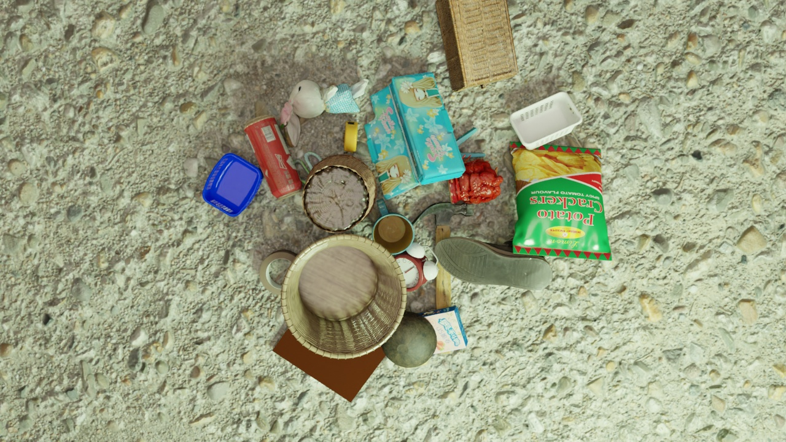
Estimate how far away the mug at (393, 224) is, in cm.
115.8
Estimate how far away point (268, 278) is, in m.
1.19
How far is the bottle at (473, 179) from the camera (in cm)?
116.2
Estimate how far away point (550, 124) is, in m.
1.13
